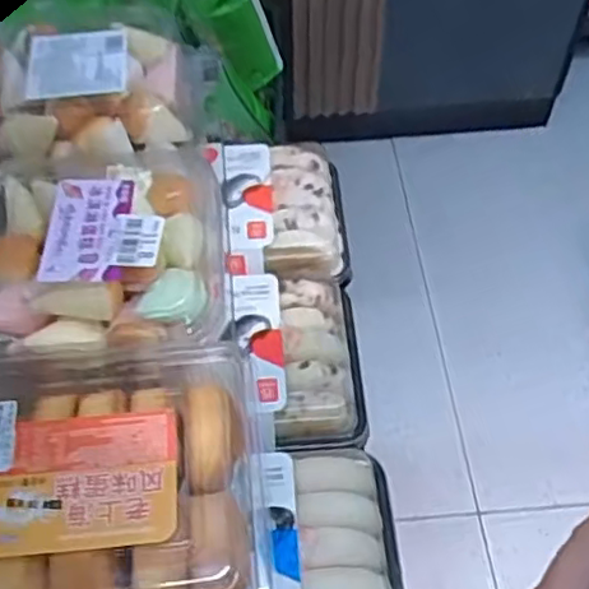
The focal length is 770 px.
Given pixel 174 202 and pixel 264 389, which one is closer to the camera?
pixel 174 202

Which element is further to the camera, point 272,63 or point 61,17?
point 272,63

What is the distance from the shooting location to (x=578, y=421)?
202.7 centimetres

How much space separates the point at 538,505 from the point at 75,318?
109.5cm

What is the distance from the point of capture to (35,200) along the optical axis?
486 mm

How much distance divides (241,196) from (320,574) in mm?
328

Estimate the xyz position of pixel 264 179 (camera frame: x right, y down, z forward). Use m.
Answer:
(-0.027, -0.103, 0.691)

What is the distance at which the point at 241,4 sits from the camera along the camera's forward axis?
1.048m

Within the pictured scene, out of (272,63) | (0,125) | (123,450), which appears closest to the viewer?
(123,450)

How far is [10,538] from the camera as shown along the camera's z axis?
0.349 m

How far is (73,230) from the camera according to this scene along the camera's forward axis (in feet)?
1.453

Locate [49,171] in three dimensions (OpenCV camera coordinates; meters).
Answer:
(-0.158, -0.079, 0.493)

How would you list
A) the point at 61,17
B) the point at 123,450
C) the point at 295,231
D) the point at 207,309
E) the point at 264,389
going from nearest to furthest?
the point at 123,450, the point at 207,309, the point at 264,389, the point at 295,231, the point at 61,17

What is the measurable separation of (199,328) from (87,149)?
168 mm

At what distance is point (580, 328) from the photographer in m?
2.058

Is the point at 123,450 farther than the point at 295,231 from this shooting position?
No

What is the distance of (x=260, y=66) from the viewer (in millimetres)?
1165

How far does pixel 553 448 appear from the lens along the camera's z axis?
79.39 inches

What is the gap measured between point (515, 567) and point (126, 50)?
1.013 metres

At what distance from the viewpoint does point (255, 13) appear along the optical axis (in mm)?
1062

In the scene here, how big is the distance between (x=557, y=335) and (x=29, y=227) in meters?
1.780

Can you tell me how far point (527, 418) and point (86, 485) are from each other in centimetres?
177.6

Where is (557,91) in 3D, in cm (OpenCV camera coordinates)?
(57.9, -44.7, 171.9)
